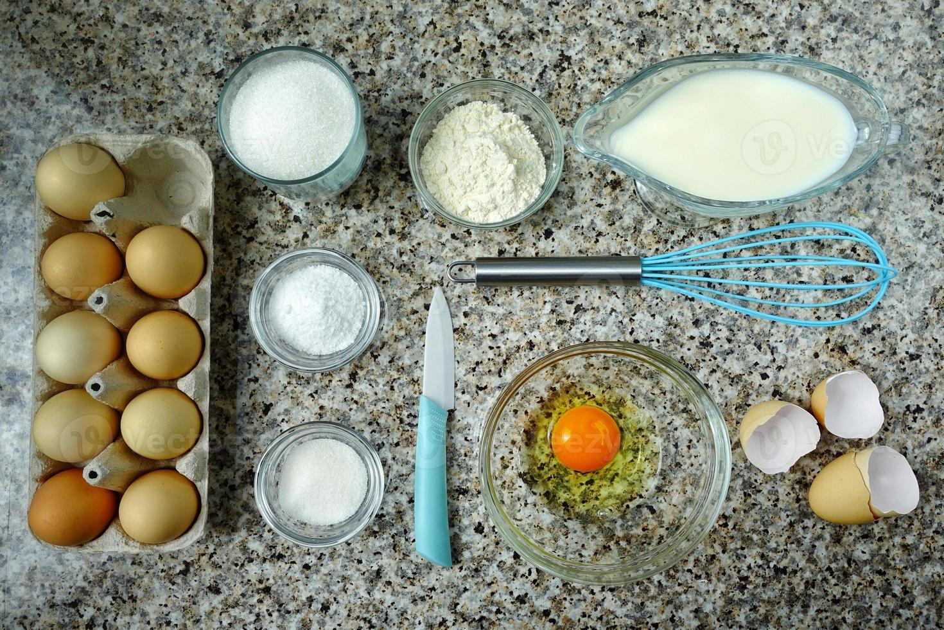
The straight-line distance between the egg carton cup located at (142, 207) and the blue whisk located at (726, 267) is 354 mm.
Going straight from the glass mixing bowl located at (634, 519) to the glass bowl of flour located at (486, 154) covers 240 mm.
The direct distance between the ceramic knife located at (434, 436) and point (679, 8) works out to 309 mm.
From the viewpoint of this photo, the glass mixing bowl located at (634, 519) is 526 mm away.
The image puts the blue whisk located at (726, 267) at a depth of 524 mm.
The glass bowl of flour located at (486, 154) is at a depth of 497 mm.
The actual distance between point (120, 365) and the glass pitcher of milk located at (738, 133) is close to 376 mm.
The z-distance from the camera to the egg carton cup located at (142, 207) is 507 mm.
